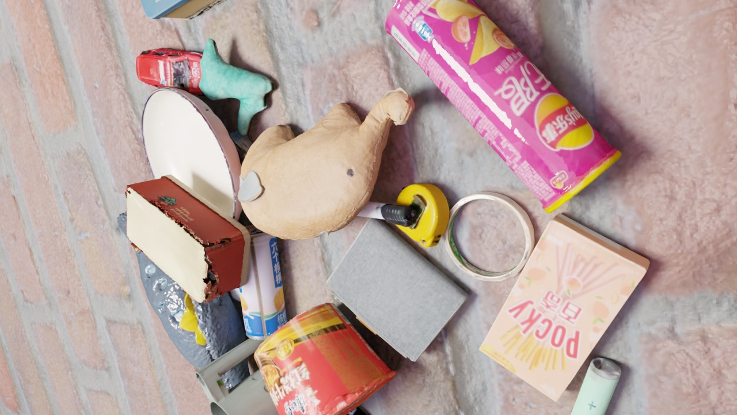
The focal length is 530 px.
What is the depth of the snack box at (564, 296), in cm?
47.5
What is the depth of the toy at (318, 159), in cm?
53.1
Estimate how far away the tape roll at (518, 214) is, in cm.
50.1
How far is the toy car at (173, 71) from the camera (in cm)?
64.9
